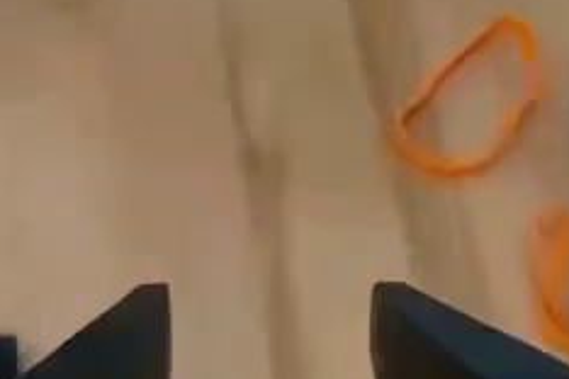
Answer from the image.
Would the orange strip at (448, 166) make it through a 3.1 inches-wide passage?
yes
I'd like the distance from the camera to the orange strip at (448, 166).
around 10.4 inches
